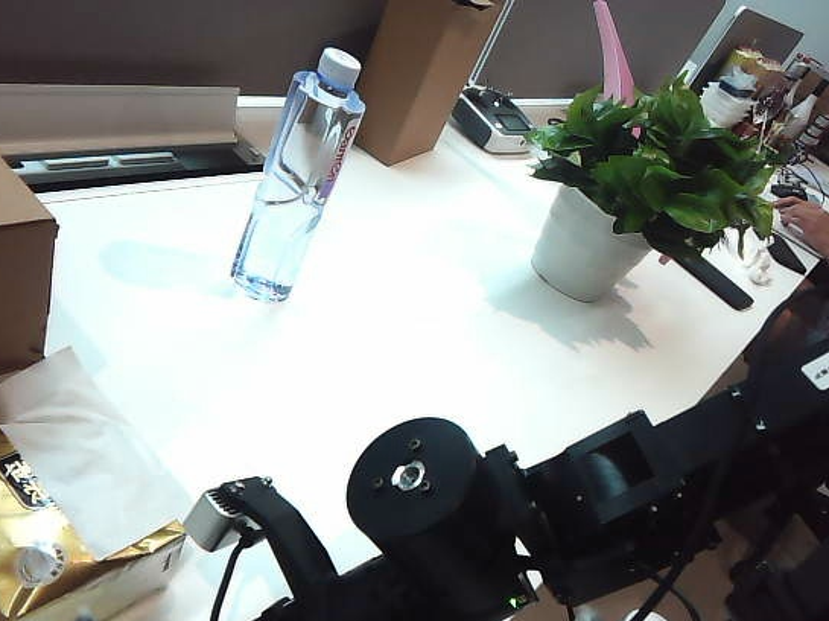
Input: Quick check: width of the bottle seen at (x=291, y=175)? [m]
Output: 0.060 m.
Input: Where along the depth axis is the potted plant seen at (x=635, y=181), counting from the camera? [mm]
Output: 781 mm.
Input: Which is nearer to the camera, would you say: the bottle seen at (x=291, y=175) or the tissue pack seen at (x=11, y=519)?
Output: The tissue pack.
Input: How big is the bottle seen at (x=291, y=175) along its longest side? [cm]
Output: 23.5 cm.
